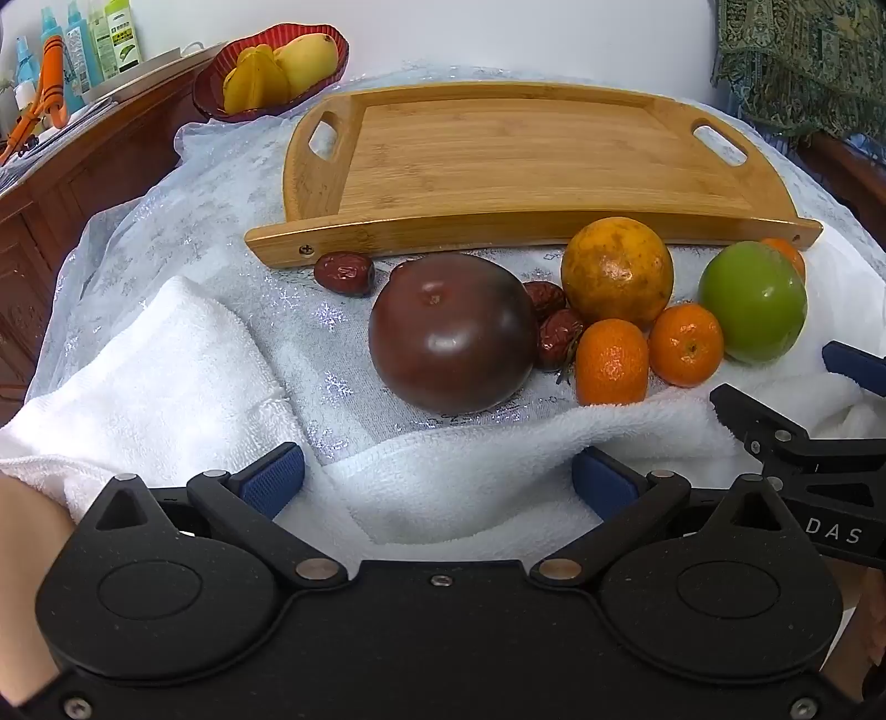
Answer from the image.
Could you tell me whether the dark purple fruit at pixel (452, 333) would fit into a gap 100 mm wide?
yep

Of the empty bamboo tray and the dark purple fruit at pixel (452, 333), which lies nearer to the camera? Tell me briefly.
I'd say the dark purple fruit.

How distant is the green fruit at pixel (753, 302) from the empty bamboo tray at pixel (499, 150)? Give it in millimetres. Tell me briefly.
I get 205 mm.

